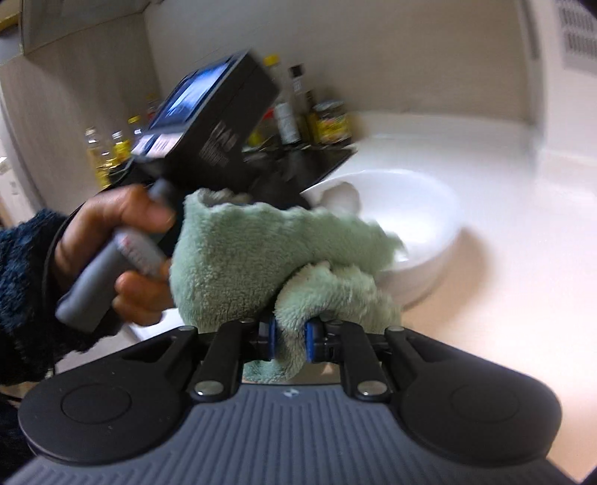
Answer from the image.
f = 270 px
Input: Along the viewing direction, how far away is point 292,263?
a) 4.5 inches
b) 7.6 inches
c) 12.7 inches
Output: a
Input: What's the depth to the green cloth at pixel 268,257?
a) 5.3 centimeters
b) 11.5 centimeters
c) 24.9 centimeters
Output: b
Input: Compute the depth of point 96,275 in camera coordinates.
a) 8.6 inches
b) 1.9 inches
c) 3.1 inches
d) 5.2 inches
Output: d
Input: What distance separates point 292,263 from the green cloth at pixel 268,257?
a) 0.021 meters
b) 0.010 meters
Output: b
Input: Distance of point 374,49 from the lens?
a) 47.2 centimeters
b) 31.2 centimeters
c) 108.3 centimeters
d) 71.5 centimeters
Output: a
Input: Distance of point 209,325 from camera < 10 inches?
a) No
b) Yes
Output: b
